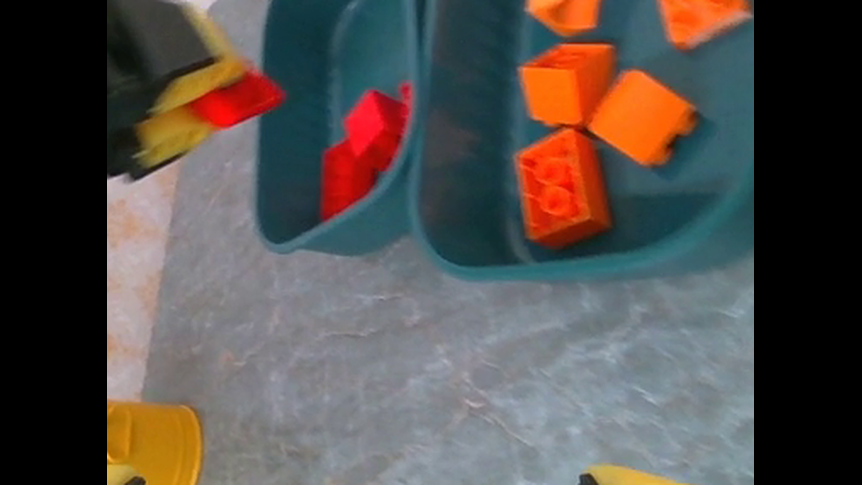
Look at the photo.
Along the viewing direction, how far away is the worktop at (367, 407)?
41.3 centimeters, roughly.
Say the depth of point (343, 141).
Somewhere near 45.7 centimeters.
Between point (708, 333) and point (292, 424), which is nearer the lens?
Point (708, 333) is nearer the lens.
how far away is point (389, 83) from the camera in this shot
Estimated at 47.4 centimeters.
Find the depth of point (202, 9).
79.0 centimeters.
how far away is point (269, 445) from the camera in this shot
I'd say 47.7 centimeters.
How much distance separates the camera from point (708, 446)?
Approximately 27.1 centimeters.
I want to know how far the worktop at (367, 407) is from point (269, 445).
Best guess: 11.2 centimeters.
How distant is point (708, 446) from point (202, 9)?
About 74.5 centimeters, straight-line.
